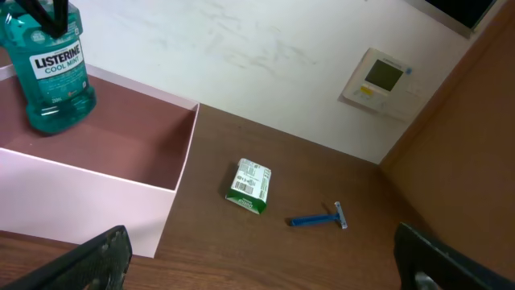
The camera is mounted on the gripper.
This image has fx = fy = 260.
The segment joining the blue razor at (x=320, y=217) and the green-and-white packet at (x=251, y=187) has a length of five inches.
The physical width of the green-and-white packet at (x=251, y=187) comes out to two inches.
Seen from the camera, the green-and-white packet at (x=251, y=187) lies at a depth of fifteen inches.
